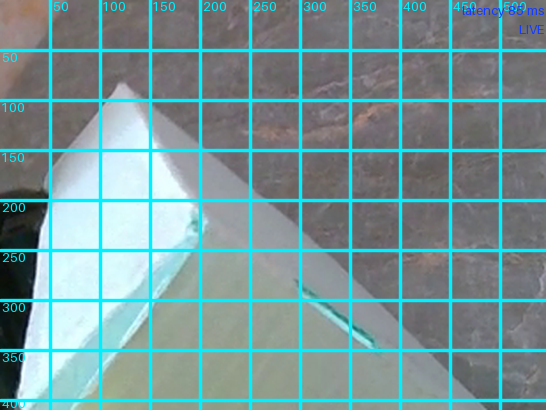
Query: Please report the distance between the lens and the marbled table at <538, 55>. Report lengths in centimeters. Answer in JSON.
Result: {"result_cm": 39.9}
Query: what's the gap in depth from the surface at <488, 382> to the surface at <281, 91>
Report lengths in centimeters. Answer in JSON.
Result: {"result_cm": 16.6}
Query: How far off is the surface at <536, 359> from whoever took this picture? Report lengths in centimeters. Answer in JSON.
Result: {"result_cm": 33.1}
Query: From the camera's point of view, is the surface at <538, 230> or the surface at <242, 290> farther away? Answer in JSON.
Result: {"result": "surface at <538, 230>"}
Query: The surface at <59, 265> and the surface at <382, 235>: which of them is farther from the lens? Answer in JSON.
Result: {"result": "surface at <382, 235>"}
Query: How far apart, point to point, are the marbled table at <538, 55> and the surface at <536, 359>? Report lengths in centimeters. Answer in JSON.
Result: {"result_cm": 17.6}
